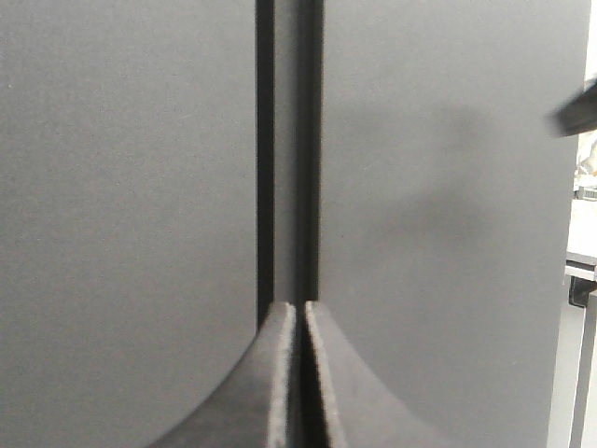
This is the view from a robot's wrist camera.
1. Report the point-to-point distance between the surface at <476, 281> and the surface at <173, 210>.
The real-world distance between the surface at <476, 281> and the surface at <173, 210> is approximately 380 millimeters.
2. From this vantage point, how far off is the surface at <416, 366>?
The image puts the surface at <416, 366> at a depth of 506 millimeters.
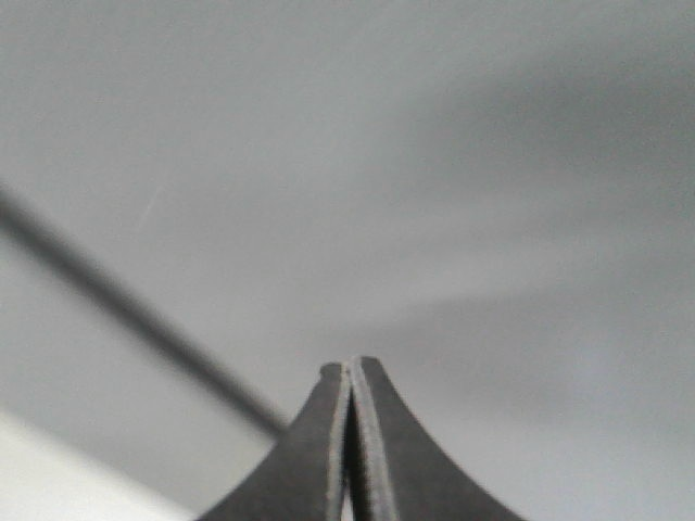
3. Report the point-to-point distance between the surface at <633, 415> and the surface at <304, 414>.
The real-world distance between the surface at <633, 415> and the surface at <304, 414> is approximately 175 millimeters.
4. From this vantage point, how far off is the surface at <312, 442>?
The image puts the surface at <312, 442> at a depth of 81 millimeters.
